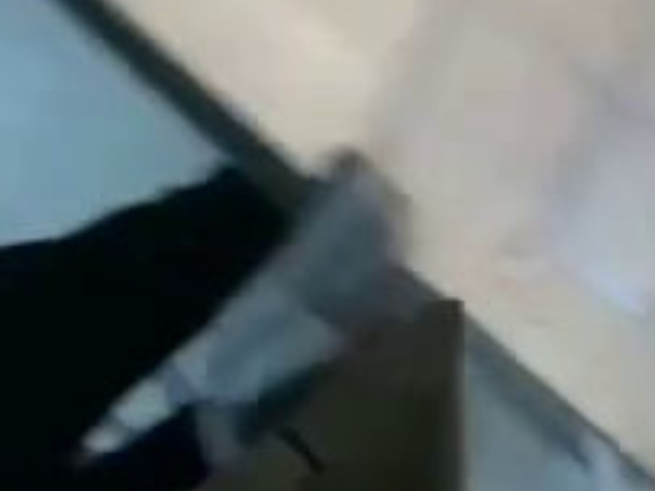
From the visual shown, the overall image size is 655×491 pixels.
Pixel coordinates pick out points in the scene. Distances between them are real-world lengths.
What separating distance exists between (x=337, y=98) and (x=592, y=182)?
81 mm

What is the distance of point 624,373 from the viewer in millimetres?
271

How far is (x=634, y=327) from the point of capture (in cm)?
26.3

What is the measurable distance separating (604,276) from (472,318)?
48mm

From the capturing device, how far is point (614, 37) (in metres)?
0.232

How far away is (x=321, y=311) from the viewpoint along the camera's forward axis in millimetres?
332

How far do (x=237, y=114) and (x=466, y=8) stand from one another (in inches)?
3.85

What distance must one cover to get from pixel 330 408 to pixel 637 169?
18.0 centimetres

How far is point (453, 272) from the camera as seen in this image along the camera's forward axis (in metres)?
0.298

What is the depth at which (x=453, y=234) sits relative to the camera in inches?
11.48

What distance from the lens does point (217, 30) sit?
12.51 inches

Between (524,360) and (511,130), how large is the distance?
2.73 inches

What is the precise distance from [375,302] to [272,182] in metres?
0.049

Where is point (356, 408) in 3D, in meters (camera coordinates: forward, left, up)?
(0.080, -0.002, -0.012)

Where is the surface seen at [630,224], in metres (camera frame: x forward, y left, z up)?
(0.251, -0.075, 0.005)

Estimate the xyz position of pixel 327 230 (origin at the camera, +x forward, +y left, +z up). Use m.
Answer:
(0.314, -0.001, 0.005)

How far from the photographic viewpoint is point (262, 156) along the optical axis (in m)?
0.329

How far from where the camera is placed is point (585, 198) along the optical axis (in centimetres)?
25.6
